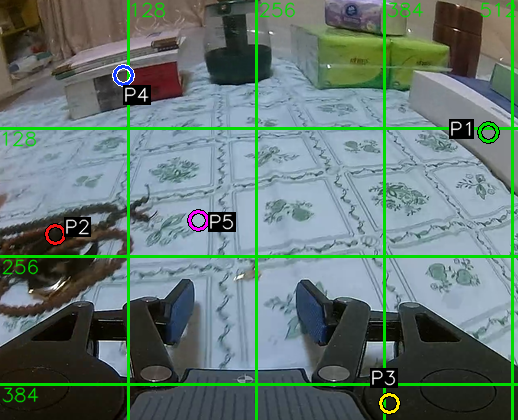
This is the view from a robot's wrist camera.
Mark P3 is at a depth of 0.045 m.
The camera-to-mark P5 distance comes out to 0.234 m.
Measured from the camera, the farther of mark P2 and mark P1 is mark P1.
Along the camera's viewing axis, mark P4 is 0.454 m out.
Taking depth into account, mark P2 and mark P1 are 0.446 m apart.
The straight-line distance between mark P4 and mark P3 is 0.556 m.
